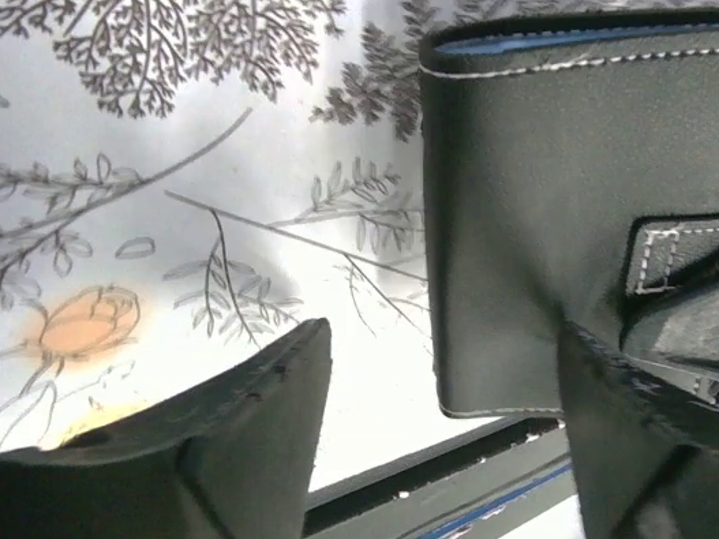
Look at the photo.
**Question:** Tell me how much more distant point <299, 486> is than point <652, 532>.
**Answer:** 2.0 inches

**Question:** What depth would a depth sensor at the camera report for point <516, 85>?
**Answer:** 4.0 inches

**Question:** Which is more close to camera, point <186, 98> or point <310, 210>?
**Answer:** point <186, 98>

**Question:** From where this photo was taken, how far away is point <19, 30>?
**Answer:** 3.6 inches

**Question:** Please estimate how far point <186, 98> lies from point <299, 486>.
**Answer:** 3.1 inches

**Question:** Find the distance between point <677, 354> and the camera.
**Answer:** 5.3 inches

